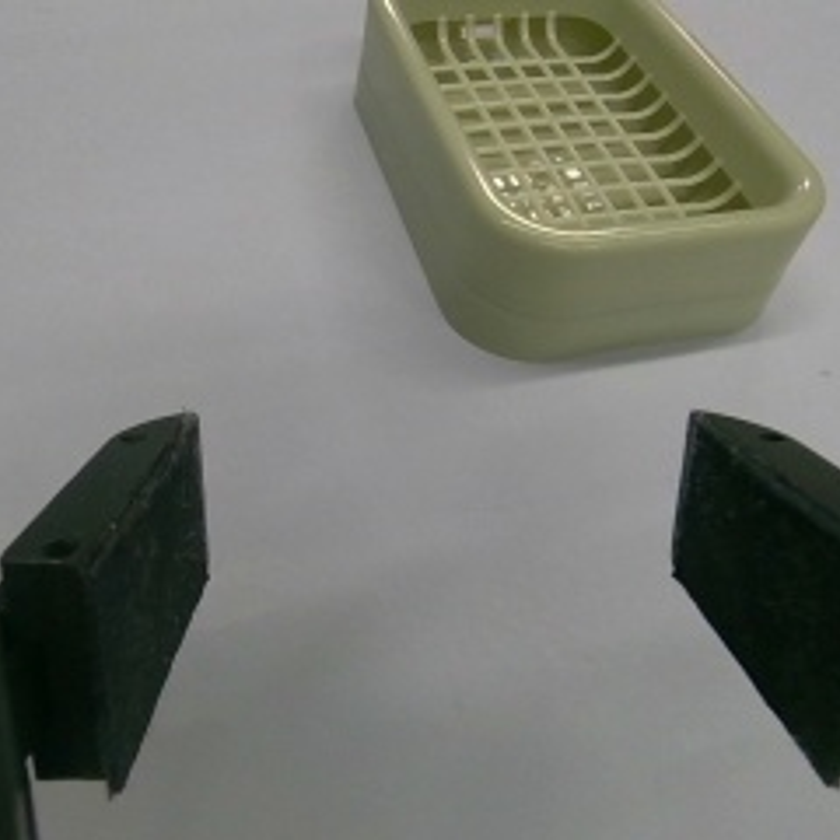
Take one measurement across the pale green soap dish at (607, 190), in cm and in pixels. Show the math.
True size ≈ 10.0 cm
Opposite edges: (390, 180), (820, 180)
Size in pixels = 820 - 390 = 430 px
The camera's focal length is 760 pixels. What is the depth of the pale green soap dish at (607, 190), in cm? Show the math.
Depth = focal length * true size / size in pixels = 760 * 10.0 / 430 = 17.7 cm
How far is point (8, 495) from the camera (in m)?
0.145
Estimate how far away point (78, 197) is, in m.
0.196
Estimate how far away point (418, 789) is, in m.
0.120
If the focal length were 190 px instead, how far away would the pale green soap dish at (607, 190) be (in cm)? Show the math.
Depth = focal length * true size / size in pixels = 190 * 10.0 / 430 = 4.4 cm
